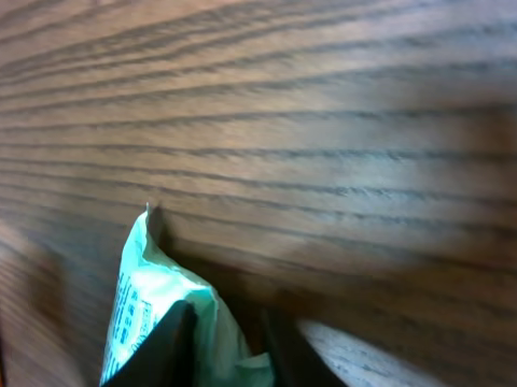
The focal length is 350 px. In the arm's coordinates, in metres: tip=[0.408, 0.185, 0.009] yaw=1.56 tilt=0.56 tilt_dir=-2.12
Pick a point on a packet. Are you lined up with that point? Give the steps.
Packet: at (156, 283)
Spot straight below the gripper: (231, 320)
Offset right in the image ≈ -0.021 m
Offset up in the image ≈ 0.008 m
Image right, in the arm's axes = (cos(yaw), sin(yaw)) = (cos(1.56), sin(1.56)) = (0.011, 1.000)
Image up, in the arm's axes = (-sin(yaw), cos(yaw)) = (-1.000, 0.011)
Move = offset right · image right + offset up · image up = -0.021 · (0.011, 1.000) + 0.008 · (-1.000, 0.011) = (-0.008, -0.021) m
Target = tip + move = (0.408, 0.185) + (-0.008, -0.021) = (0.400, 0.164) m
Length of the move = √((-0.008)² + (-0.021)²) = 0.022 m
Lined up (within 0.02 m)? 0.022 ≥ 0.02, so no
